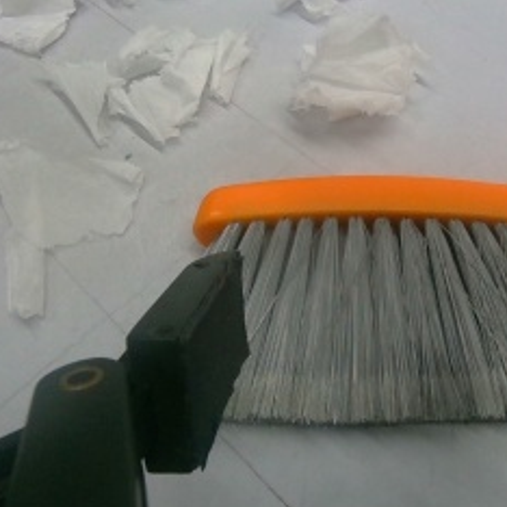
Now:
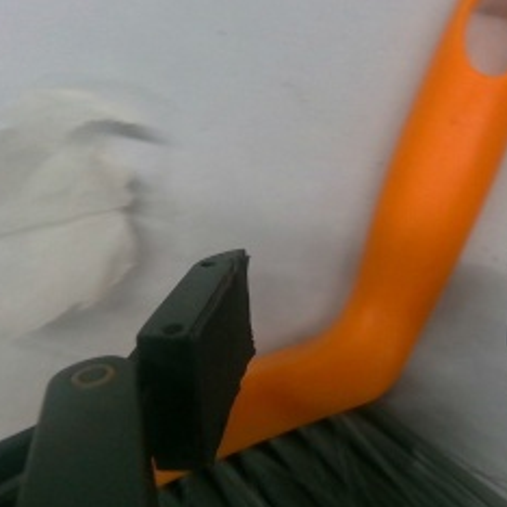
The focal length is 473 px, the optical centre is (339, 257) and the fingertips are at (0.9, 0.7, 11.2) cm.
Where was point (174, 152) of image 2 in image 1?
[434, 95]
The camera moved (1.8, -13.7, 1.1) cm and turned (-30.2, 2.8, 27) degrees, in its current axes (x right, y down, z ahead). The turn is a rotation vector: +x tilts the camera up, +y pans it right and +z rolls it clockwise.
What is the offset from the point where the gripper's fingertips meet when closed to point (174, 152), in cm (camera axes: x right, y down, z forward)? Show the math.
In image 1: (434, 95)
Lens distortion: small
With the camera's turn undone = (434, 95) rotated by (30.2, -2.8, -27) degrees = (250, -314)
Disparity in y = -314 − 152 = -466 px
Pixels from centre = -314 − 257 = -571 px
Depth = (focal length × move down − pixels from centre × move ahead) ÷ disparity = (473 × (-13.7) − (-571) × 1.1) ÷ (-466) = (-6480.1 − (-628.1)) ÷ (-466) = -5852 ÷ (-466) = 12.6 cm
Right of the camera = (x − centre x) × depth ÷ focal length = (174 − 339) × 12.6 ÷ 473 = -4.4 cm
Down from the camera = (y − centre y) × depth ÷ focal length = (152 − 257) × 12.6 ÷ 473 = -2.8 cm
Offset = (right, down, depth) − fingertips = (-4.4, -2.8, 12.6) − (0.9, 0.7, 11.2) = (-5.3, -3.5, 1.4) cm
Would closing now pinch that exact spot? no
